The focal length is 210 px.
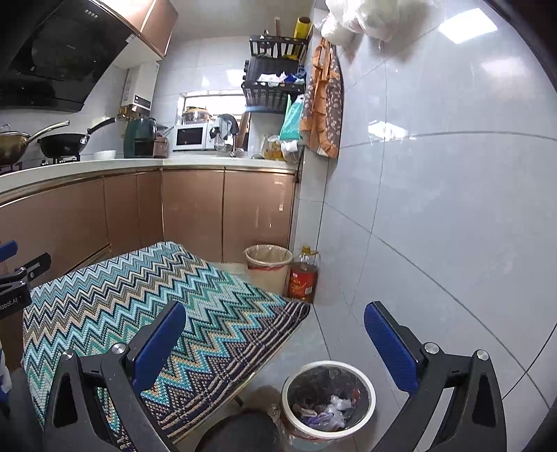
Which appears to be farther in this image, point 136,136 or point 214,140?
point 214,140

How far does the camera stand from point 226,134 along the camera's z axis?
1421 mm

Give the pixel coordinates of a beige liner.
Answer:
(268, 264)

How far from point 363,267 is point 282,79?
1188mm

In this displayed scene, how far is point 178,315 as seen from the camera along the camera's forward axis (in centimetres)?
9.8

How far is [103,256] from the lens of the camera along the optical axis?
2.349 ft

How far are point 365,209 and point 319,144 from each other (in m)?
0.522

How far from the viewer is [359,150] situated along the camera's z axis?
2.348 feet

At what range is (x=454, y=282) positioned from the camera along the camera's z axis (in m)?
0.279

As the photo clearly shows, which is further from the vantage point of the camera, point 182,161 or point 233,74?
point 233,74

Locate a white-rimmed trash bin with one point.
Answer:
[296,428]

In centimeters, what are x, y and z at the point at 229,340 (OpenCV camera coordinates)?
(-8.2, 17.5, 34.1)

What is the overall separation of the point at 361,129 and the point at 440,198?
483 millimetres

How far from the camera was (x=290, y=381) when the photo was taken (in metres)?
0.467

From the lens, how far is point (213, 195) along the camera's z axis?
4.278 feet

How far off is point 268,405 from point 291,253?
0.838m

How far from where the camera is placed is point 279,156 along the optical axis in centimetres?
156.5

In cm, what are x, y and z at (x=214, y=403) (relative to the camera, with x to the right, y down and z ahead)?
(-8.3, 22.0, 21.8)
